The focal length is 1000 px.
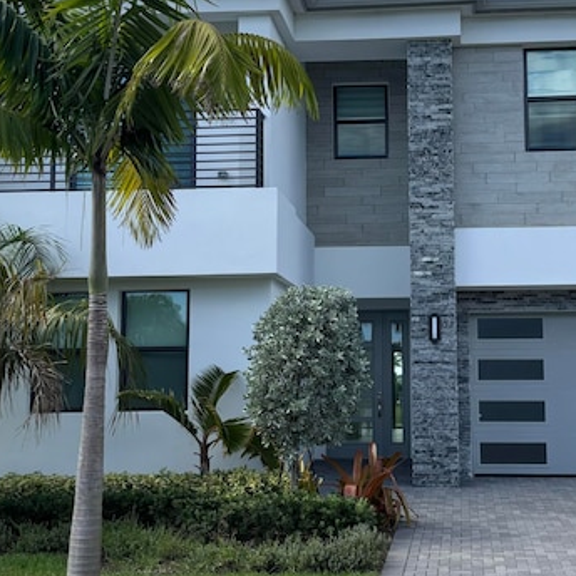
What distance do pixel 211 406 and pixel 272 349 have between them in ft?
6.07

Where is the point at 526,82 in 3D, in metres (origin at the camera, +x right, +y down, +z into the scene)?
(3.63, -3.12, 14.81)

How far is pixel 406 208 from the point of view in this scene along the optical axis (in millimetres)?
15701

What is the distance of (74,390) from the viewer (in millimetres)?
13571

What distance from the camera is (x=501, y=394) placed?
15016 mm

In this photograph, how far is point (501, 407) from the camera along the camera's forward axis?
15.0 m

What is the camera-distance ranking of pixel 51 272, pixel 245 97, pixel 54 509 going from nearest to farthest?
pixel 245 97, pixel 54 509, pixel 51 272

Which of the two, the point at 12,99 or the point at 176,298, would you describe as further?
the point at 176,298

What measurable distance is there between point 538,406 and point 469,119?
4464 mm

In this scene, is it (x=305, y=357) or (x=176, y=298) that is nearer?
(x=305, y=357)

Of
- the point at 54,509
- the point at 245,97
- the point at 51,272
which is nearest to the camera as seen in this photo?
the point at 245,97

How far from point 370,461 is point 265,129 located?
15.6ft

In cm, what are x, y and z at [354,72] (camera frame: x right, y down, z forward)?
(107, -349, 1600)

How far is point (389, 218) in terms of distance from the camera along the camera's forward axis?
1573cm

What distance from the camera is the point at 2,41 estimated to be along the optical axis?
723 centimetres

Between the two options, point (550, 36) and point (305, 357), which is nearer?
point (305, 357)

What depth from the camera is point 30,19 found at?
25.2 feet

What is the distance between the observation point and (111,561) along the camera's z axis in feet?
30.6

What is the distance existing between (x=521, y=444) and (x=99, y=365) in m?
9.15

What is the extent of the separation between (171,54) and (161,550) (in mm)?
4955

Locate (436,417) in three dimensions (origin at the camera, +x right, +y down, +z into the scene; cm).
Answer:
(209, 182, 1400)

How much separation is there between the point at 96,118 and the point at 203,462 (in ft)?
19.3

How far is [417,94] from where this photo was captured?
14.5 meters
